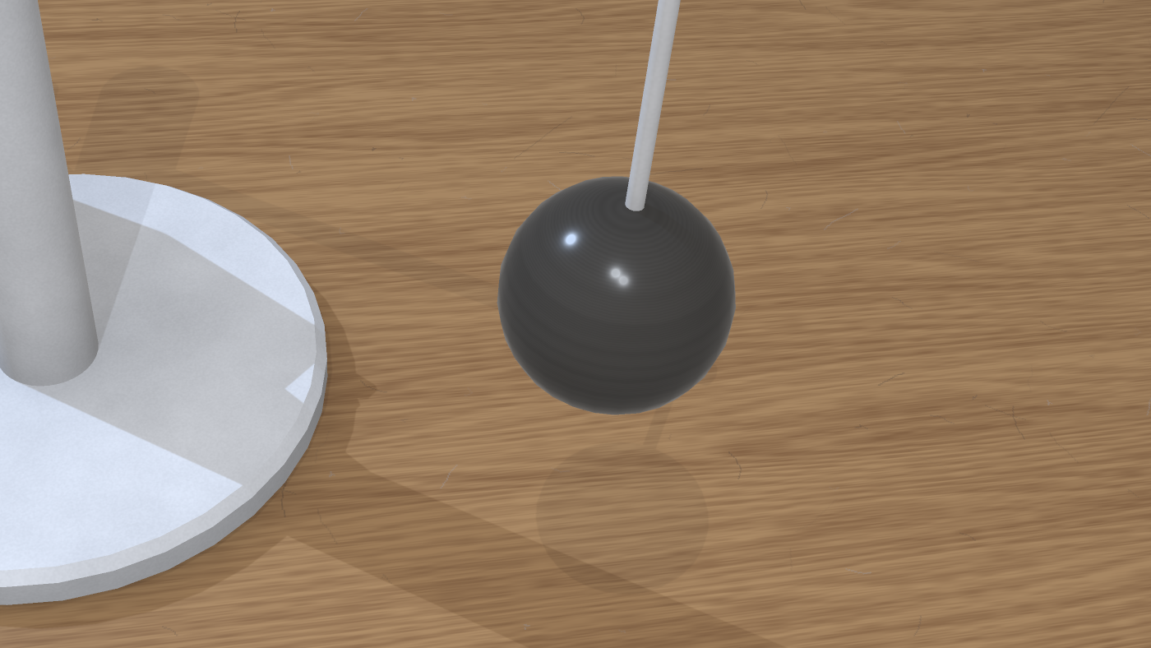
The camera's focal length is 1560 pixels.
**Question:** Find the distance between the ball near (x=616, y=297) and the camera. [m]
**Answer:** Approximately 0.260 metres

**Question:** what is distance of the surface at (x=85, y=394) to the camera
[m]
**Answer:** Approximately 0.436 metres

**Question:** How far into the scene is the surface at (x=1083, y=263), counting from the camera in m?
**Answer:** Approximately 0.537 metres

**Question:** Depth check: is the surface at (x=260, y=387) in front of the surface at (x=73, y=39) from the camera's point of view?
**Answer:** Yes

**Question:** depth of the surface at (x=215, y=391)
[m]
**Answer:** Approximately 0.441 metres

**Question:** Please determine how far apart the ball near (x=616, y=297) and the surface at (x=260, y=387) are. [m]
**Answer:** Approximately 0.208 metres

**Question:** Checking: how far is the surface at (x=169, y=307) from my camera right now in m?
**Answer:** Approximately 0.461 metres

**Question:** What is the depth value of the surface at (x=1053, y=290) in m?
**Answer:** Approximately 0.526 metres

